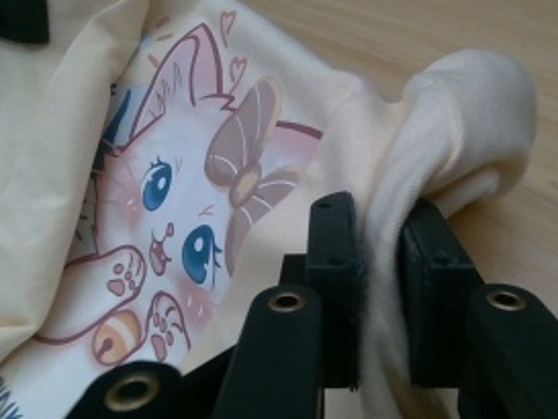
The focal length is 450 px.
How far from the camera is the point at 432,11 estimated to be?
329mm

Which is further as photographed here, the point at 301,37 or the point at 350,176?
the point at 301,37

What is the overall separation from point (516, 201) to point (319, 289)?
167mm

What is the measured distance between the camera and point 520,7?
0.306 m

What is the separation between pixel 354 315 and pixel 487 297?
0.076 feet

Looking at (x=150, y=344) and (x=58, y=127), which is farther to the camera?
(x=58, y=127)

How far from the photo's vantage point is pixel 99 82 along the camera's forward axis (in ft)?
0.687

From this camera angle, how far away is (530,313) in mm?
65

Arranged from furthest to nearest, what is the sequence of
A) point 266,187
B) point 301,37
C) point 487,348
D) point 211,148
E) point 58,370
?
point 301,37 → point 58,370 → point 211,148 → point 266,187 → point 487,348

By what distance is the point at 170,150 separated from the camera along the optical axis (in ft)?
0.636

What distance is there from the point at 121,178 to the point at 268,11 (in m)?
0.249

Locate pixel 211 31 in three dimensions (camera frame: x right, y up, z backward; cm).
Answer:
(-2.8, 7.5, -19.0)

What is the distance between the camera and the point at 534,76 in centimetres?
25.5

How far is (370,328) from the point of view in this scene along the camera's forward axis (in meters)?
0.084

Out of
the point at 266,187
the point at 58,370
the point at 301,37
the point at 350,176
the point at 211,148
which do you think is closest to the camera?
the point at 350,176

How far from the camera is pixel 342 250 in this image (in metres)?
0.078

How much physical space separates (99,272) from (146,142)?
0.063 metres

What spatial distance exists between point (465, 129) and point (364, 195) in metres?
0.024

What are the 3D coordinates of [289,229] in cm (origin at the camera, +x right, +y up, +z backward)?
(0.3, -0.5, -11.0)

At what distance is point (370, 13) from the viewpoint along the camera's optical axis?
1.137ft

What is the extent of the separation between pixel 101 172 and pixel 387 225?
0.169m

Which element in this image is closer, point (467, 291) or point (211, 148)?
point (467, 291)

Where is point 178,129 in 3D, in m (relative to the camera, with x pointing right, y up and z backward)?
(-0.042, 0.034, -0.194)
